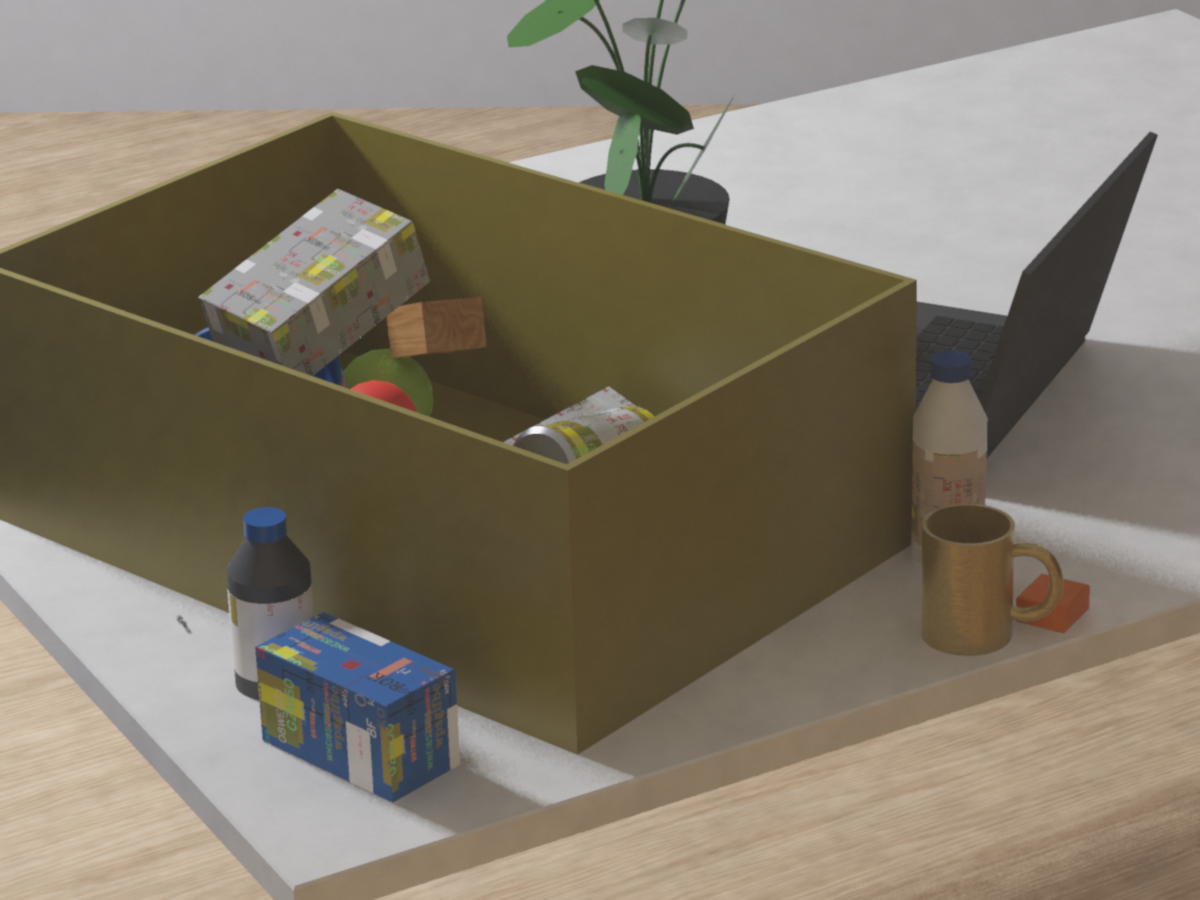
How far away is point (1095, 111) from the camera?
364.7cm

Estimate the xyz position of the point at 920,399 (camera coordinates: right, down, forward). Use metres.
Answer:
(0.264, -0.042, 3.024)

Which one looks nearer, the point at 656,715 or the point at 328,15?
the point at 656,715

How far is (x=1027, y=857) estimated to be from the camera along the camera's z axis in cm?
367.9

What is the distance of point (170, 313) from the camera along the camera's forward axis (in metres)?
2.982

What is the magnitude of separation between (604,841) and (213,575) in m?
1.069

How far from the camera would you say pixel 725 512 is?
8.566 feet

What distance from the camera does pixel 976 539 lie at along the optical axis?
268.9 centimetres

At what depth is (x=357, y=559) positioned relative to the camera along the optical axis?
2629 millimetres

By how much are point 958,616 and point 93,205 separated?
289.2cm

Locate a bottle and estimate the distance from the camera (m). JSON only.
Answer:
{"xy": [265, 591], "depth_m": 2.589}

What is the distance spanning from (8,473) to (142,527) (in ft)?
0.495

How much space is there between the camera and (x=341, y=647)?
253.8cm

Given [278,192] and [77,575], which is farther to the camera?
[278,192]

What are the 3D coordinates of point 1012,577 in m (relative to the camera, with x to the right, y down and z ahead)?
(0.298, 0.092, 2.657)

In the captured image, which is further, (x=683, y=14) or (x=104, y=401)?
(x=683, y=14)

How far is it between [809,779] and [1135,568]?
1.097m

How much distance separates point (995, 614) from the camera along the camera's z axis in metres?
2.651
